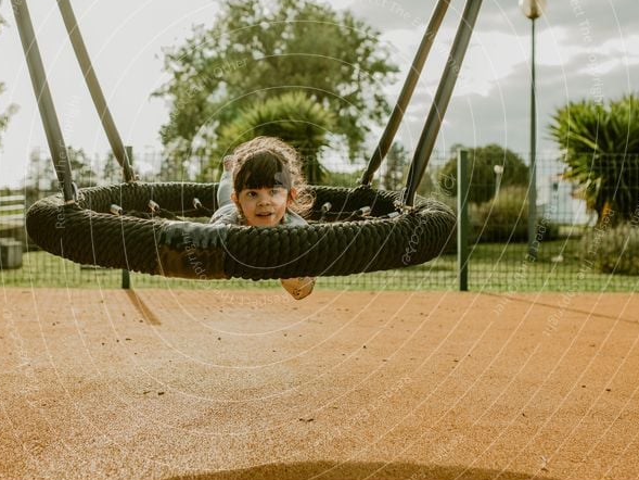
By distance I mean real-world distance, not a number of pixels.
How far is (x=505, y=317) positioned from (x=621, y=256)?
4.02m

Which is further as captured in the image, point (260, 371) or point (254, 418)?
point (260, 371)

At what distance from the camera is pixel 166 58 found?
31.8ft

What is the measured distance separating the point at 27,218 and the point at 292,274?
0.99 meters

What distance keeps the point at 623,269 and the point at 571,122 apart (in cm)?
291

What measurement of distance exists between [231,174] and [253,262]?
5.10ft

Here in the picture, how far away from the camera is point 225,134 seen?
10352 mm

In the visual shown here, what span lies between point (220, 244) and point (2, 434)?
1587 millimetres

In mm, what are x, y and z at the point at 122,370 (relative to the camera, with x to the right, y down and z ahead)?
(-1139, 753, 3994)

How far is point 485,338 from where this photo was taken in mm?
5192

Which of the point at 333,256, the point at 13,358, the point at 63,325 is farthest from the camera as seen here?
the point at 63,325

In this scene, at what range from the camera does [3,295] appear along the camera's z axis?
721 cm

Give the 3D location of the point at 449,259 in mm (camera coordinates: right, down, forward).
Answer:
(1981, 286, 10807)

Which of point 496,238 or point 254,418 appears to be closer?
point 254,418

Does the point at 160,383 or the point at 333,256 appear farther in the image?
the point at 160,383

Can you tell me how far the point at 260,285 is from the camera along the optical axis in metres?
8.31

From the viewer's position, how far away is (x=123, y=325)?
5542 mm

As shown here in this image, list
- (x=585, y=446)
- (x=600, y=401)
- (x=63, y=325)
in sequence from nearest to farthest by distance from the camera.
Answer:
(x=585, y=446) → (x=600, y=401) → (x=63, y=325)

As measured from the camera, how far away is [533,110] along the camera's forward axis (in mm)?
8786

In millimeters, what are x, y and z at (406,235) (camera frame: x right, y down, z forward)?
(260, -15, 2121)

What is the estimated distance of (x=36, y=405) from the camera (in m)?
3.25

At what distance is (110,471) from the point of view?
2.47 metres

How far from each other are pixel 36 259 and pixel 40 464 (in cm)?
766
